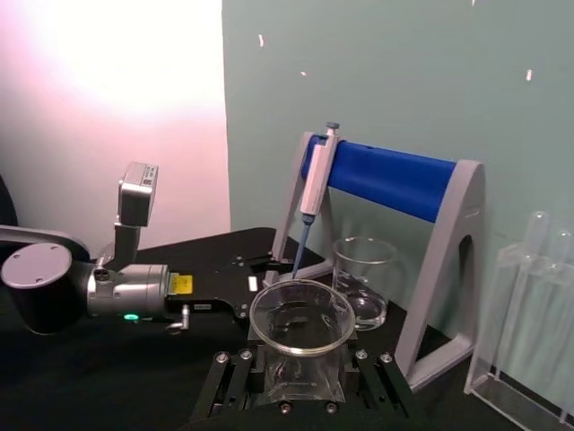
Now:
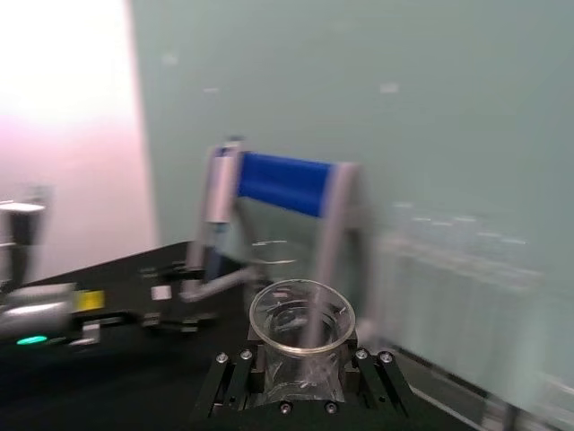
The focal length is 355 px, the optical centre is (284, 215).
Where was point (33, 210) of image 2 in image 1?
[145, 192]
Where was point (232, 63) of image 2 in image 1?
[330, 45]
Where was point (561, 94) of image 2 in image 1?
out of view
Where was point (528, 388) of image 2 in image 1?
out of view
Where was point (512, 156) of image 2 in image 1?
out of view
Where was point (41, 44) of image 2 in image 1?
[141, 26]
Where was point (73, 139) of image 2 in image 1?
[161, 120]
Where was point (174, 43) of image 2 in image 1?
[267, 25]
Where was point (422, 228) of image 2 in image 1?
[563, 244]
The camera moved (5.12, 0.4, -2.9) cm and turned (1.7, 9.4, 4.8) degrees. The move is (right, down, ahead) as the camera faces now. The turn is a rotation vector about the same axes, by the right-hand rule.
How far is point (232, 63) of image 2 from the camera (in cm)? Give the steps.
Same point in image 1: (330, 45)
Lens distortion: small
Without the rotation = (330, 45) rotated by (-1.7, -9.4, -4.8) degrees = (258, 58)
Disparity in x = 258 − 232 = 26 px
Pixels from centre = 258 − 284 = -26 px
Depth = (focal length × move right − pixels from centre × move ahead) / disparity = (355 × 5.12 − (-26) × (-2.9)) / 26 = (1817.6 − 75.4) / 26 = 1742.2 / 26 = 67.0 cm
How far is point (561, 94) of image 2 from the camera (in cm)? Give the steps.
Same point in image 1: out of view, so can't triangulate
Estimated depth ≈ 32.0 cm
